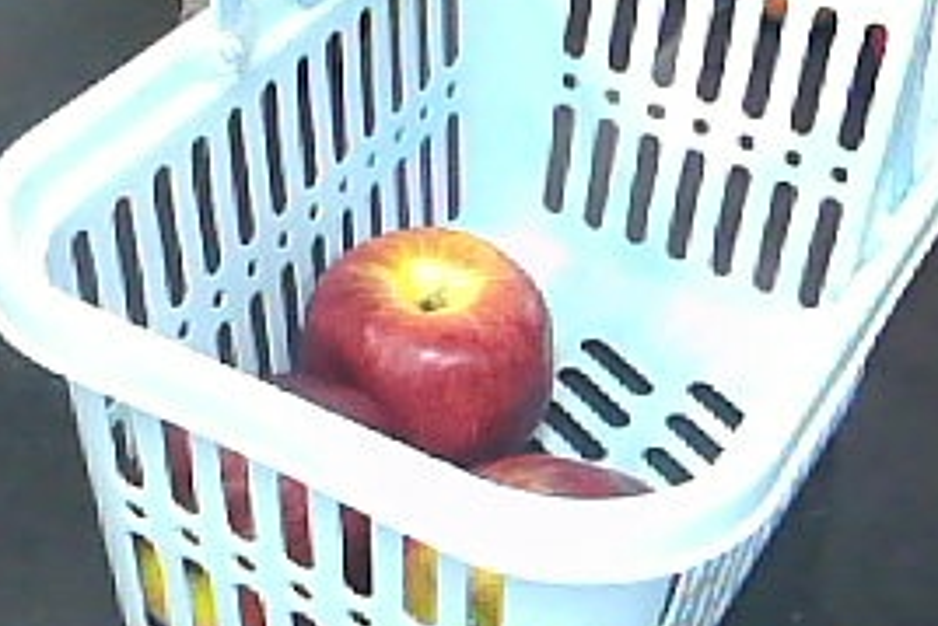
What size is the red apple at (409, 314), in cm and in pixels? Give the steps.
Physical span: about 7.6 cm
Opposite edges: (336, 261), (543, 411)
Span in pixels = sqrt((543 - 336)^2 + (411 - 261)^2) = 256 px
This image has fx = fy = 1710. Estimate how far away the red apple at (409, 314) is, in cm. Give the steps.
Distance from the camera = focal length * physical span / span in pixels = 1710 * 7.6 / 256 = 50.8 cm
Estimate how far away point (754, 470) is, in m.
0.35
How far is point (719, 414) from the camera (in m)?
0.58
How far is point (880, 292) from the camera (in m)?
0.40
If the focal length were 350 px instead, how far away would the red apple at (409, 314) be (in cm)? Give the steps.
Distance from the camera = focal length * physical span / span in pixels = 350 * 7.6 / 256 = 10.4 cm
